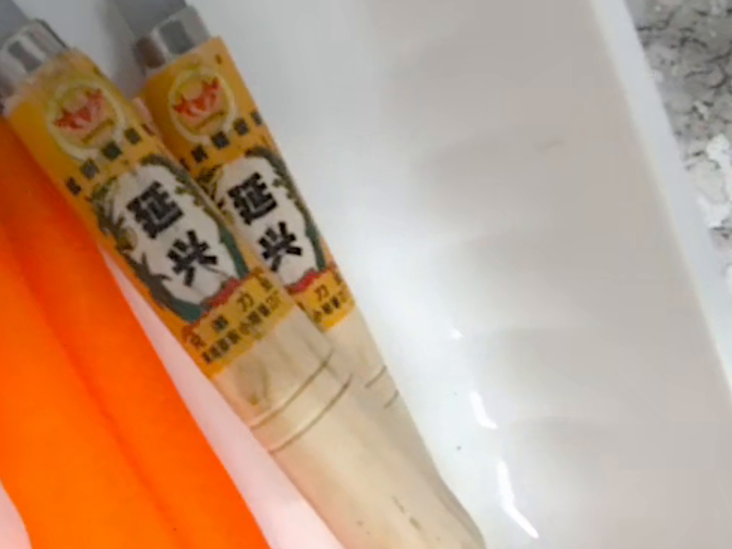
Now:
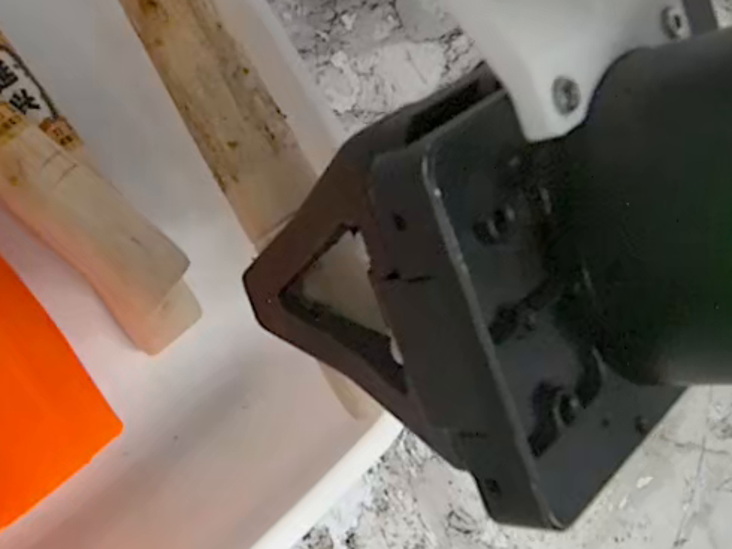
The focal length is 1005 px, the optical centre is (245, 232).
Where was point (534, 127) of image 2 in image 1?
out of view
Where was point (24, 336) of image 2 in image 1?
out of view
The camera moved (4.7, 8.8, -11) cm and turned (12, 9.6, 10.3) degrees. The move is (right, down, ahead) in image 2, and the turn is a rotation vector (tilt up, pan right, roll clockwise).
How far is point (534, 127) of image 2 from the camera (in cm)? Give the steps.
Same point in image 1: out of view, so can't triangulate
Depth by eye: about 17.0 cm
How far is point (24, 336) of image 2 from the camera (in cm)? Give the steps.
Same point in image 1: out of view, so can't triangulate
Depth by eye: about 29.3 cm
